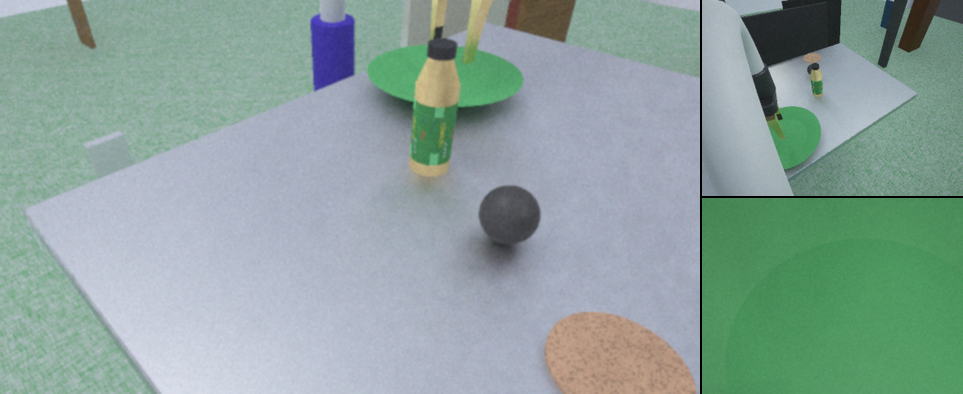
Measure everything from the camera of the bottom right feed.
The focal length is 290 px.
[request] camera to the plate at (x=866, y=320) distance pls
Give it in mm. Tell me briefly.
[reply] Seen from the camera, the plate at (x=866, y=320) lies at a depth of 127 millimetres.
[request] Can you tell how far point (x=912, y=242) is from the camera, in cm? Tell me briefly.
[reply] The distance between the lens and point (x=912, y=242) is 11.7 centimetres.
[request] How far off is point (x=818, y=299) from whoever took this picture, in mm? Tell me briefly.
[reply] Measured from the camera, point (x=818, y=299) is 130 millimetres away.
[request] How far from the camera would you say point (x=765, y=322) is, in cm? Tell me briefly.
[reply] The range from the camera to point (x=765, y=322) is 13.8 centimetres.
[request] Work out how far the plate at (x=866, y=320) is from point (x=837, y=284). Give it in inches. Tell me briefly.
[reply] A straight line from the plate at (x=866, y=320) to point (x=837, y=284) would be 0.8 inches long.
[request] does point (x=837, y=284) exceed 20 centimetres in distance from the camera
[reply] No
